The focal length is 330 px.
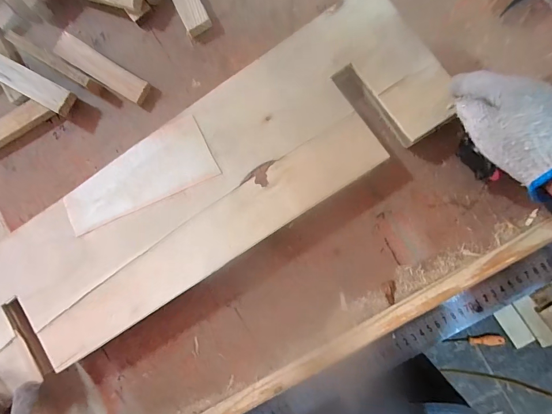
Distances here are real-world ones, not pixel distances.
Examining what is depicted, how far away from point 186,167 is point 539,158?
367mm

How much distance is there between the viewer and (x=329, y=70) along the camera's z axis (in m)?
0.424

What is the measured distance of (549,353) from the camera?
1.179 metres

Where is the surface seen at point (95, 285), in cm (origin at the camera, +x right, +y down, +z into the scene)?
(-24.7, 10.8, 43.7)

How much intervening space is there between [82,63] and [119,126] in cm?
10.1

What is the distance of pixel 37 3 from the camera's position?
44.4 centimetres

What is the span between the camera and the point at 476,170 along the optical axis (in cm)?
45.0

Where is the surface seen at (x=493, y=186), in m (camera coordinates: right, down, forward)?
(0.272, -0.027, 0.448)

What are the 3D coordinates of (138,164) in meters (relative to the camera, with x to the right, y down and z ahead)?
(-0.188, -0.058, 0.439)

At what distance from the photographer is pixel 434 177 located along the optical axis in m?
0.454

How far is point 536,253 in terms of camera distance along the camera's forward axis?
398 mm

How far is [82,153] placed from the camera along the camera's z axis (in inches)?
18.72

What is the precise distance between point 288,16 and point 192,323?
459mm

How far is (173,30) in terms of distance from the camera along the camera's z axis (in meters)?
0.480

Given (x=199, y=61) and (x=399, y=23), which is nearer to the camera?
(x=399, y=23)

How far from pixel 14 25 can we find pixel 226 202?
0.436 m

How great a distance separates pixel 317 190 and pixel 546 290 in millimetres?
1107

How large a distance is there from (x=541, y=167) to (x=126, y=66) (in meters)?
0.504

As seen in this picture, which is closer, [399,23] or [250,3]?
[399,23]

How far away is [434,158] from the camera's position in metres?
0.451
